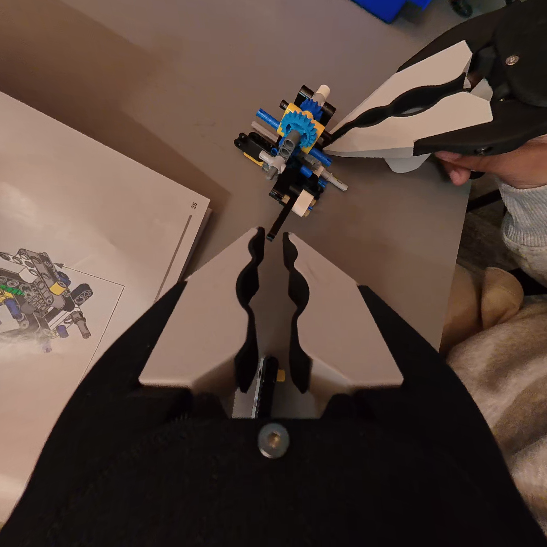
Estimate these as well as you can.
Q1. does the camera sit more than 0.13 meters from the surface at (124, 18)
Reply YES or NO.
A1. YES.

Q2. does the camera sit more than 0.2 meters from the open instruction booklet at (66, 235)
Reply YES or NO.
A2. NO.

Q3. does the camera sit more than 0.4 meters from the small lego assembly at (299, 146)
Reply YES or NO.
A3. NO.

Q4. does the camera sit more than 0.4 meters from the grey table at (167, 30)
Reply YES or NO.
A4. NO.

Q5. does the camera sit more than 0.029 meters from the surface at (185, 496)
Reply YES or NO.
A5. YES.

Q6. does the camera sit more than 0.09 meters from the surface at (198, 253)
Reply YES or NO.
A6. YES.

